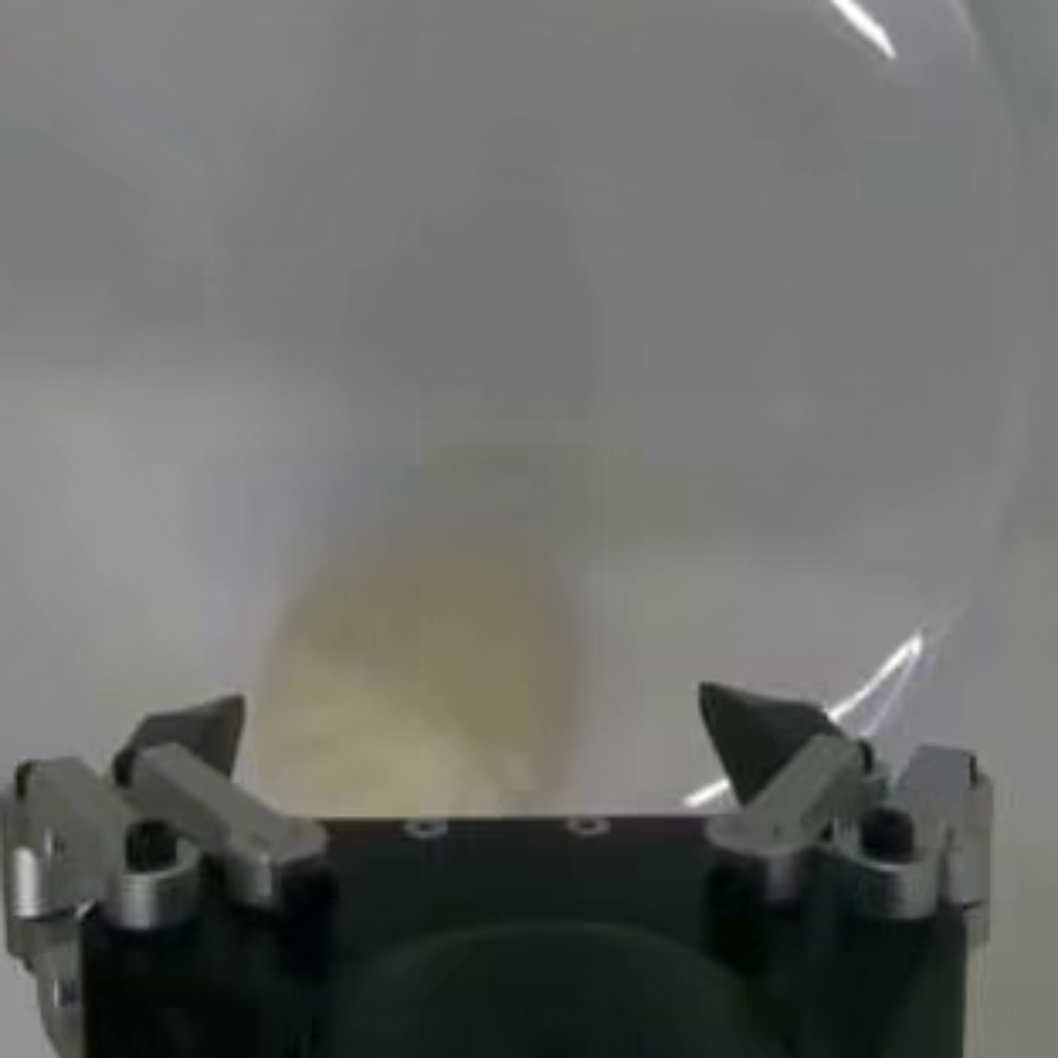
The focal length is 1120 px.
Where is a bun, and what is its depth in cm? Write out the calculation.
Pixel: (422, 659)
Edges: (259, 678), (571, 678)
Span in the image = 571 - 259 = 312 px
True span ≈ 8.1 cm
Distance from the camera = focal length × true span / span in the image = 1120 × 8.1 / 312 = 29.1 cm
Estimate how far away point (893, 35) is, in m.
0.278
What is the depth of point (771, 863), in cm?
14.8
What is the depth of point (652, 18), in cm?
27.8
